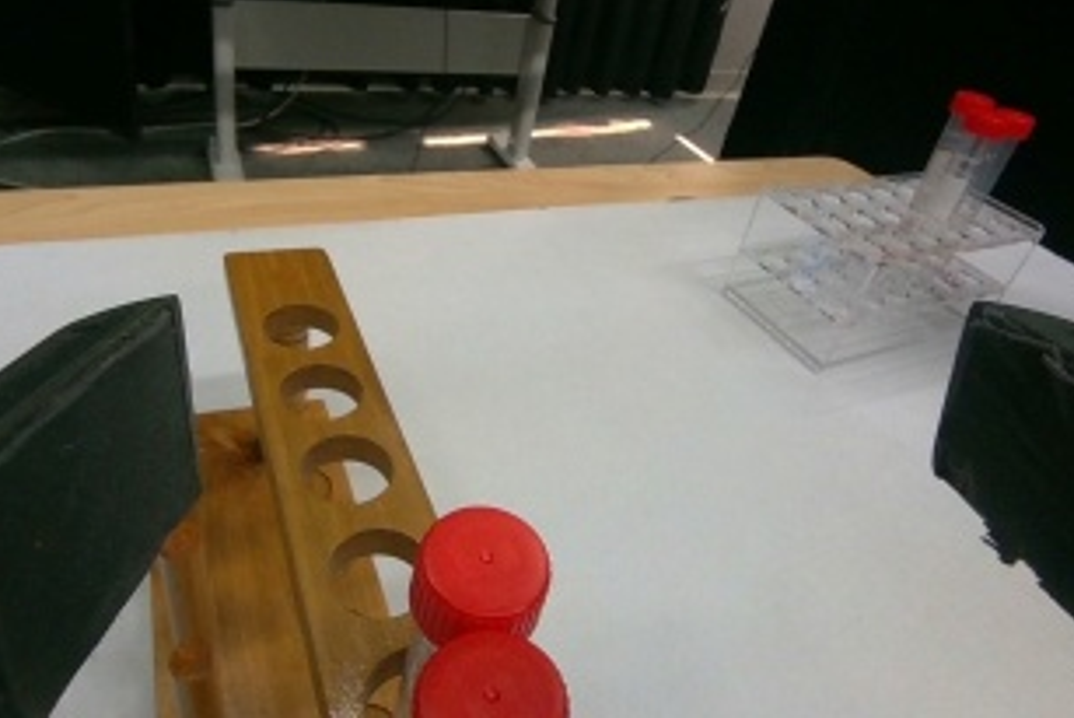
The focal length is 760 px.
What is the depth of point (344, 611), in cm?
15.7
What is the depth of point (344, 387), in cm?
21.9
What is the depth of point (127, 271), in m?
0.38
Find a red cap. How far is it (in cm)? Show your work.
Location: (481, 576)
Edges: (414, 576), (547, 576)
Apparent size = 547 - 414 = 133 px
Actual size ~ 2.0 cm
Depth = focal length * actual size / apparent size = 760 * 2.0 / 133 = 11.4 cm
